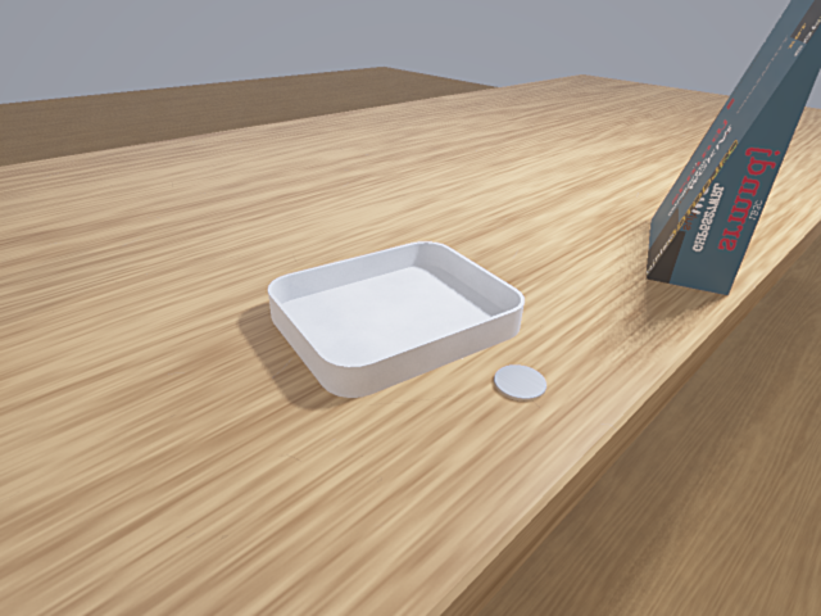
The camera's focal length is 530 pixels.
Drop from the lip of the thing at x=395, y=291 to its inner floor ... 15 millimetres
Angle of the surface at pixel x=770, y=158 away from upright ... 0 deg
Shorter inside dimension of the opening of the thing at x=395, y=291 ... 84 millimetres
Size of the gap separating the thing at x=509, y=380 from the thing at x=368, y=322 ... 16 millimetres
